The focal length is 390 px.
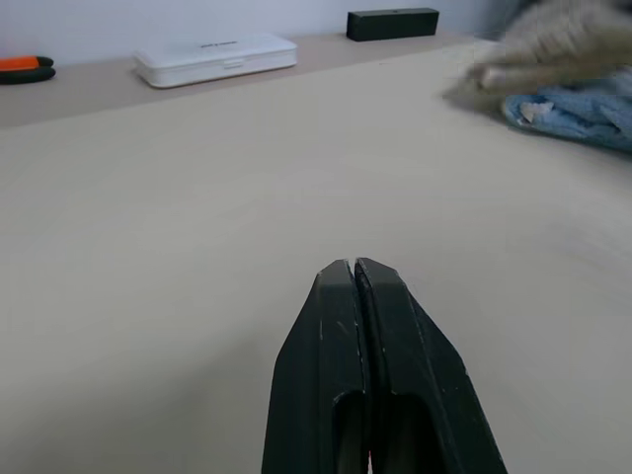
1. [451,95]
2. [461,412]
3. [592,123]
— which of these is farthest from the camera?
[451,95]

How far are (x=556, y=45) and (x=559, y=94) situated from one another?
0.043m

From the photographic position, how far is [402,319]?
0.069 metres

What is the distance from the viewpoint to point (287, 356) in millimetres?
66

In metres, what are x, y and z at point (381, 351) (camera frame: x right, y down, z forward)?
(0.011, 0.018, 0.064)

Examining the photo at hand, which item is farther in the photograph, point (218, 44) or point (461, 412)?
point (218, 44)

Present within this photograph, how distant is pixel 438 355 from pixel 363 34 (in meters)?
0.692

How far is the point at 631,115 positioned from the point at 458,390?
37.0 centimetres

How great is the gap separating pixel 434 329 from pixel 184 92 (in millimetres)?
433

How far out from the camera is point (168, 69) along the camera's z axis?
1.397 feet

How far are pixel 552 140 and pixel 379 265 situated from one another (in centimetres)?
34.4

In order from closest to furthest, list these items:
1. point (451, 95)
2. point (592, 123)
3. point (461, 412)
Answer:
point (461, 412), point (592, 123), point (451, 95)

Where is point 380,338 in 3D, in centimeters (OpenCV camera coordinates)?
(1.1, 1.7, 6.6)

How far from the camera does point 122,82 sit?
17.68 inches

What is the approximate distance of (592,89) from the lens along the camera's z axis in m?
0.341

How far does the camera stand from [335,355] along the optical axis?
2.49 inches

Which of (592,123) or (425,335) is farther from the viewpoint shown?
(592,123)

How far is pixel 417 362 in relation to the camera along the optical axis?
0.204 ft

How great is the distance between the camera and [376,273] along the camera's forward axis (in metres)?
0.081

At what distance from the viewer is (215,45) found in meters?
0.476

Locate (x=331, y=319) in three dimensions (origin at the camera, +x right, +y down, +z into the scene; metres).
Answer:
(0.003, 0.014, 0.070)

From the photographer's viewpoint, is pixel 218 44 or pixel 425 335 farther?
pixel 218 44

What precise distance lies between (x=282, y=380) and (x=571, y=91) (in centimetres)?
39.7
